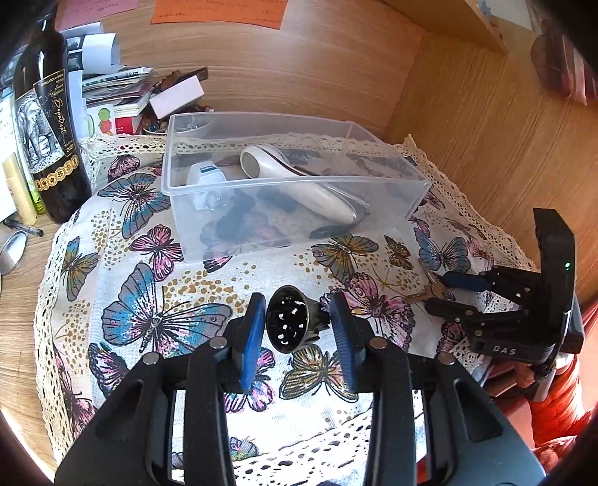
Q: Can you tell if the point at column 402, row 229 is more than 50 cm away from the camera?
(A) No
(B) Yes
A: (A)
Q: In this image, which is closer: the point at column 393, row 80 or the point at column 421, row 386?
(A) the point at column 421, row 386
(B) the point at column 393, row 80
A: (A)
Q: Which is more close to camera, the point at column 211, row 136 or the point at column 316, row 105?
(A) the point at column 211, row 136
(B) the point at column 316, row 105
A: (A)
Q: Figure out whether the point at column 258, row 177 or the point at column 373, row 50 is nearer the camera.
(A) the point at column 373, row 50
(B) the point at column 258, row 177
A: (B)
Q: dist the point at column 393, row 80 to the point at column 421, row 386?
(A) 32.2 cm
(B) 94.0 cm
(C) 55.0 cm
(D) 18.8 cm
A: (C)
